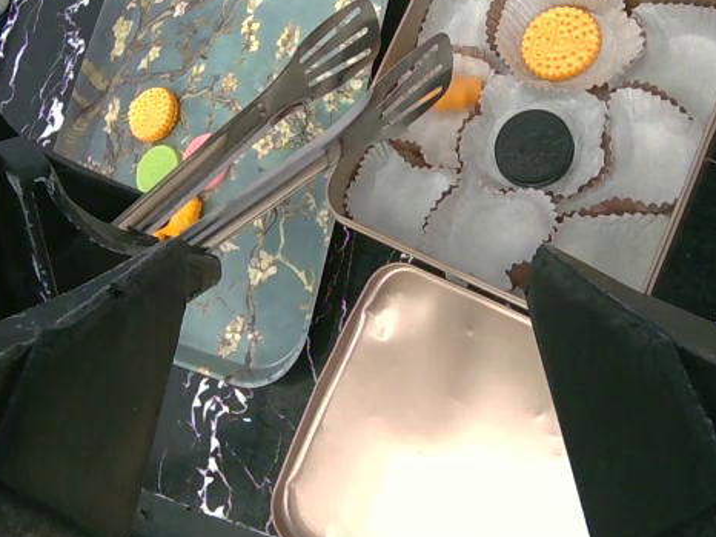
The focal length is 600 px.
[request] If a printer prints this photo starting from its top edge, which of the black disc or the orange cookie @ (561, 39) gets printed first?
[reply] the orange cookie
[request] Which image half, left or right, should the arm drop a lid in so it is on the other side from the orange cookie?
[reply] left
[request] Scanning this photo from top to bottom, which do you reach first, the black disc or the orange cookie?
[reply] the orange cookie
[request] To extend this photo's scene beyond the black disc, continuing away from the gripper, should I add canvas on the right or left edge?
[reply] right
